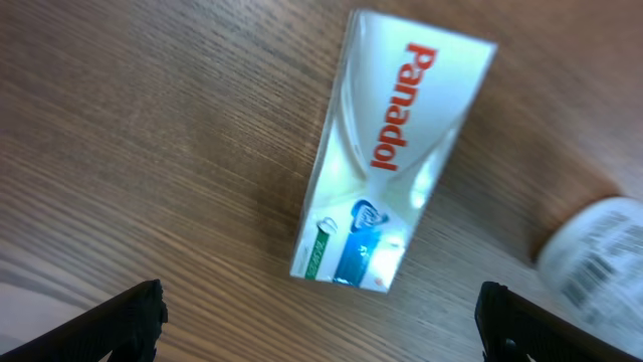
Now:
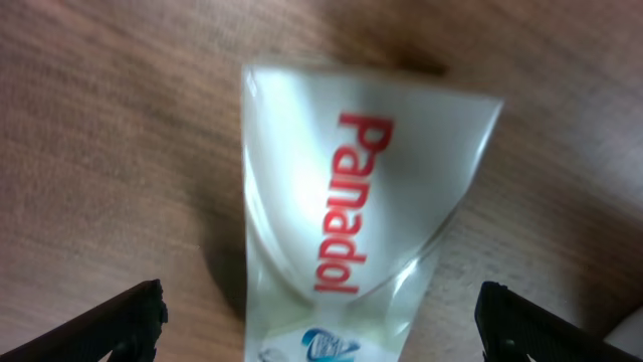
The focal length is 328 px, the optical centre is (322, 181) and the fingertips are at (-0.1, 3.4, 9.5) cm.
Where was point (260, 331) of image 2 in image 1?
[324, 200]
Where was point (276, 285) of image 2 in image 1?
[346, 159]
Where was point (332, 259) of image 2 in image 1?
[386, 141]
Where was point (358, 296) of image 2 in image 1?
[396, 173]
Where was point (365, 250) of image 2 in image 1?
[407, 137]
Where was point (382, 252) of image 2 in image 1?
[417, 139]
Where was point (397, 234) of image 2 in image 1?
[428, 127]
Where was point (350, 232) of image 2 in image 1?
[400, 122]
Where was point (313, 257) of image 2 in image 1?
[375, 139]
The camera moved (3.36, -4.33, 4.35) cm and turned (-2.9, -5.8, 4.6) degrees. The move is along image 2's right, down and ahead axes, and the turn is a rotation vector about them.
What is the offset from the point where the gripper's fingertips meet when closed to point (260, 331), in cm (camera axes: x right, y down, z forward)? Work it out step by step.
In image 1: (324, 200)
Lens distortion: small
Corrected for the turn = (324, 200) rotated by (2.9, 5.8, -4.6) degrees = (358, 182)
Shift in y = 182 - 331 = -149 px
Pixels from centre = 182 - 181 = 1 px
Depth = (focal length × move down - pixels from centre × move ahead) / shift = (328 × (-4.33) - 1 × 4.35) / (-149) = (-1420.24 - 4.35) / (-149) = -1424.59 / (-149) = 9.6 cm
Right of the camera = (x - centre x) × depth / focal length = (260 - 322) × 9.6 / 328 = -1.8 cm
Down from the camera = (y - centre y) × depth / focal length = (331 - 181) × 9.6 / 328 = 4.4 cm
Offset = (right, down, depth) - fingertips = (-1.8, 4.4, 9.6) - (-0.1, 3.4, 9.5) = (-1.7, 1.0, 0.1) cm
Would closing now pinch that exact spot? yes
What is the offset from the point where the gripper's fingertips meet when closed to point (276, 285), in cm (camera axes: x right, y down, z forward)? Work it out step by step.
In image 1: (346, 159)
Lens distortion: small
Corrected for the turn = (346, 159) rotated by (2.9, 5.8, -4.6) degrees = (377, 139)
Shift in y = 139 - 285 = -146 px
Pixels from centre = 139 - 181 = -42 px
Depth = (focal length × move down - pixels from centre × move ahead) / shift = (328 × (-4.33) - (-42) × 4.35) / (-146) = (-1420.24 - (-182.7)) / (-146) = -1237.54 / (-146) = 8.5 cm
Right of the camera = (x - centre x) × depth / focal length = (276 - 322) × 8.5 / 328 = -1.2 cm
Down from the camera = (y - centre y) × depth / focal length = (285 - 181) × 8.5 / 328 = 2.7 cm
Offset = (right, down, depth) - fingertips = (-1.2, 2.7, 8.5) - (-0.1, 3.4, 9.5) = (-1.1, -0.7, -1.0) cm
Would closing now pinch that exact spot? maybe
